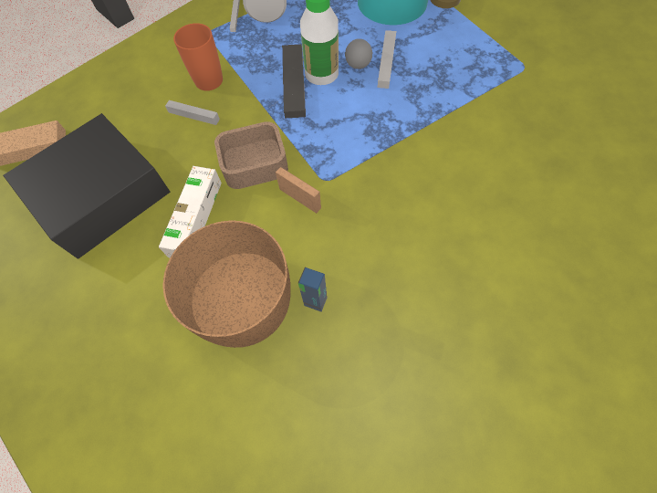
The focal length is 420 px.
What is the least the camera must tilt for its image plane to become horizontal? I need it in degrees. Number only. 26
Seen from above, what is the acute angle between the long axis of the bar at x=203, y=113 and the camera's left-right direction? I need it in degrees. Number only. 19
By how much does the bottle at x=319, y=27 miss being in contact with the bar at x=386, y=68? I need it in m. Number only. 0.06
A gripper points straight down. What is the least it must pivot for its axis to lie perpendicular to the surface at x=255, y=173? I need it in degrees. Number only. 89
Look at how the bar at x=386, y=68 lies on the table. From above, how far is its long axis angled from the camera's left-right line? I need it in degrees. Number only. 81
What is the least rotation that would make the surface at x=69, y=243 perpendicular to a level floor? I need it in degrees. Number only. 0
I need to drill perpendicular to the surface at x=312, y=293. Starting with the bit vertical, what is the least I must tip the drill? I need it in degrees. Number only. 90
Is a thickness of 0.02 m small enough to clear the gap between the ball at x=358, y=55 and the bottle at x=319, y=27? nope
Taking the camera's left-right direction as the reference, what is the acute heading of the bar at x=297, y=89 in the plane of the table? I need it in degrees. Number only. 86
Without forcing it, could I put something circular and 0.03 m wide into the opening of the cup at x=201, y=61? yep
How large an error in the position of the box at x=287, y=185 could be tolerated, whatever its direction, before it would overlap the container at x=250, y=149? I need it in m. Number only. 0.01
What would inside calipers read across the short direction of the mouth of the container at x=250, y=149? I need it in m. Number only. 0.06
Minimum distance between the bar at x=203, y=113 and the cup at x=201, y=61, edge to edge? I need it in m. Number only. 0.04
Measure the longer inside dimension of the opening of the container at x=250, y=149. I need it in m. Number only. 0.07
